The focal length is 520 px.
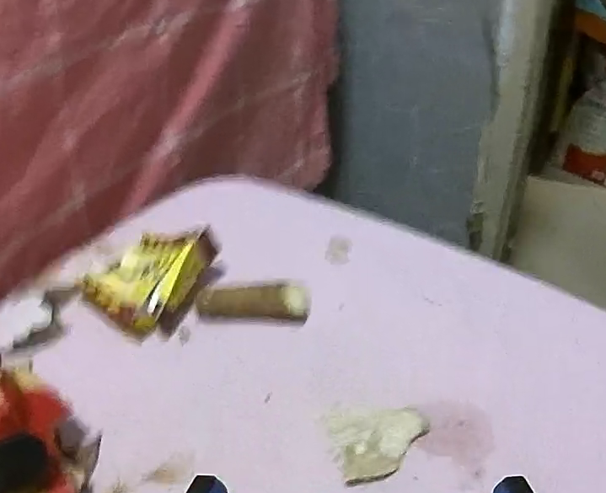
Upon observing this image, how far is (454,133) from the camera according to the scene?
2.283 feet

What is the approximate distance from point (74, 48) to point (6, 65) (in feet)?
0.182

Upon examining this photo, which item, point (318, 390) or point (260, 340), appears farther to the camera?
point (260, 340)

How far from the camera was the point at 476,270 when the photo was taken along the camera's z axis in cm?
29.3

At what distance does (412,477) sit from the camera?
0.186 metres

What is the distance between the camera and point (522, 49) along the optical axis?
59.3cm

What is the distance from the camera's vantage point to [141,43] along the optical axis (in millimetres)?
375

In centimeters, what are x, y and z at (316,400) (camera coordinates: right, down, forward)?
(0.6, 6.7, 22.0)

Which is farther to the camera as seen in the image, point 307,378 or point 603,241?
point 603,241

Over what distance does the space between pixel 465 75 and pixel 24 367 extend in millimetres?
613

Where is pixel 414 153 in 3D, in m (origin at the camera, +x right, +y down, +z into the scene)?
(0.160, -0.140, 0.745)

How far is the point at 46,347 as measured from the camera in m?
0.251

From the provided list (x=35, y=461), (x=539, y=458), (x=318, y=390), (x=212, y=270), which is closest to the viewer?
(x=35, y=461)

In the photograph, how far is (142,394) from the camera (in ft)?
0.742

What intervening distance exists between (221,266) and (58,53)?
0.193 meters

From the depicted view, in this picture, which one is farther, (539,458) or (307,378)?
(307,378)

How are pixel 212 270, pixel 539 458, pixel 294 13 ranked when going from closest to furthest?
pixel 539 458 → pixel 212 270 → pixel 294 13

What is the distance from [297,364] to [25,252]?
0.724 ft

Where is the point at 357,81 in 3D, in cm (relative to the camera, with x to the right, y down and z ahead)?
(7.4, -24.2, 72.5)

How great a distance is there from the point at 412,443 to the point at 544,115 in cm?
141.3

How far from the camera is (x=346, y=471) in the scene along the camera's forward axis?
0.189 metres

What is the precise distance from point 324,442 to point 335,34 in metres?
0.564

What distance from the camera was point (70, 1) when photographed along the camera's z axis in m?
0.306
